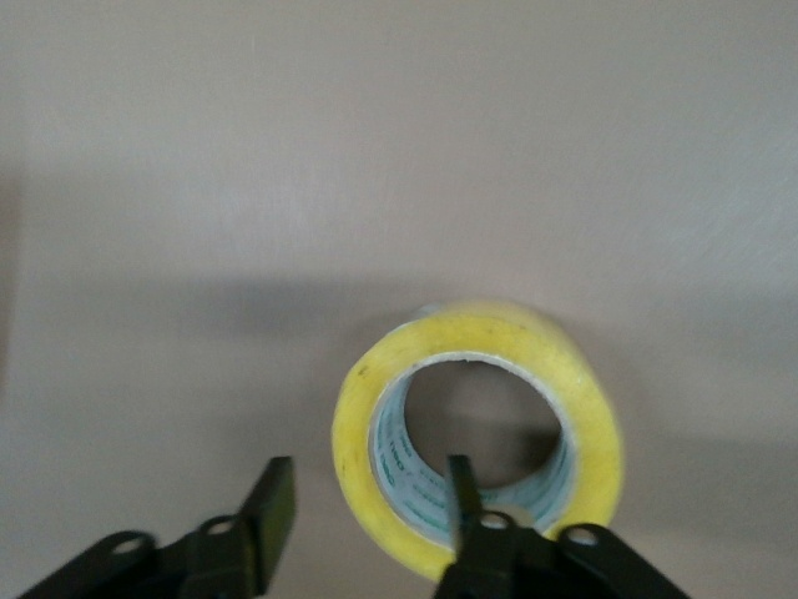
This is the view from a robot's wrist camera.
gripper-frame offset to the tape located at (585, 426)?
Right: 7.5 cm, up: 1.5 cm, forward: 0.6 cm.
